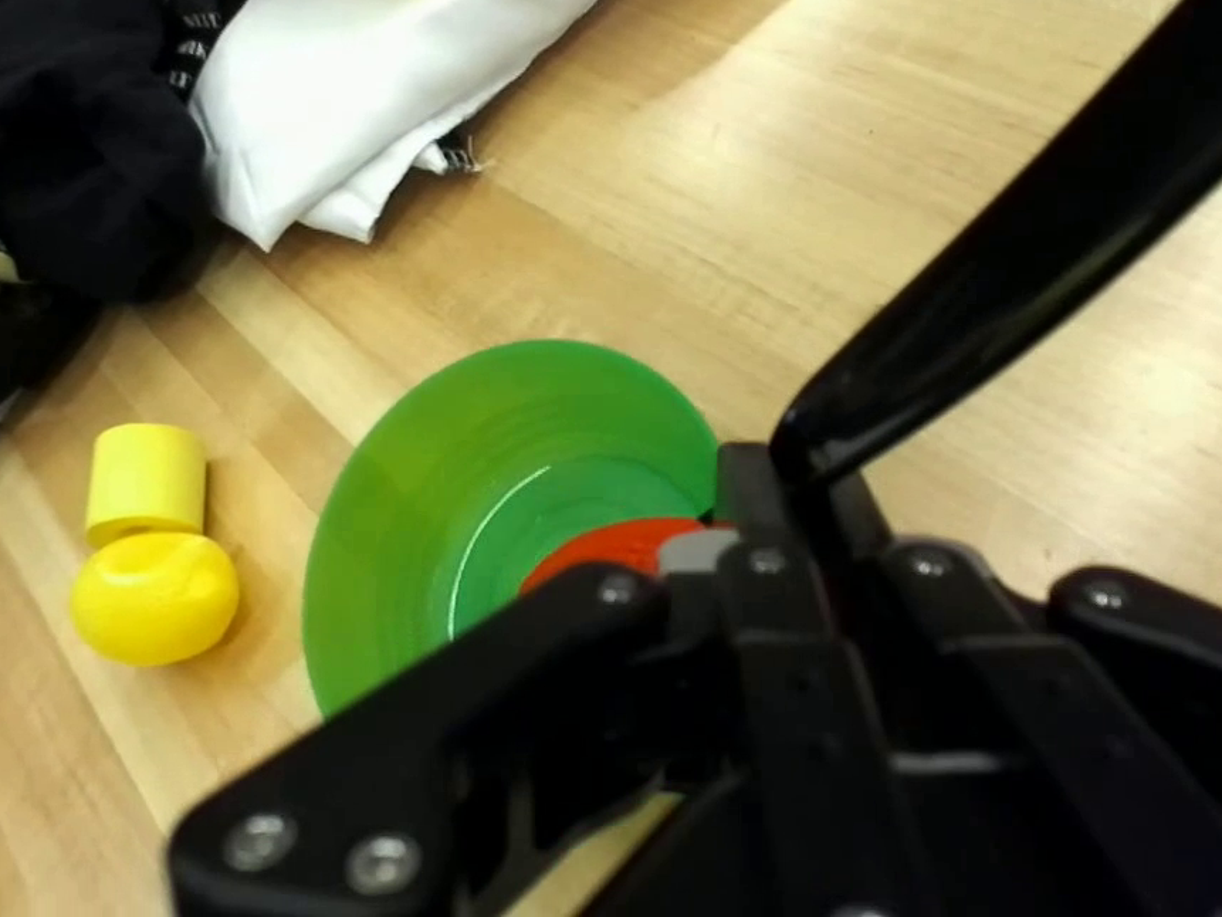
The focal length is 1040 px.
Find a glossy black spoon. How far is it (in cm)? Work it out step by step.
Position in the image: (1093, 200)
Edge pixels: (1072, 118), (1176, 223)
Apparent span = √((1176 - 1072)² + (223 - 118)²) = 148 px
True span ≈ 1.4 cm
Distance from the camera = focal length × true span / apparent span = 1040 × 1.4 / 148 = 9.8 cm
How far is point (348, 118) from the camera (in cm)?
37.8
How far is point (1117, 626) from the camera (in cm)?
11.4
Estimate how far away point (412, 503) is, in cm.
30.3
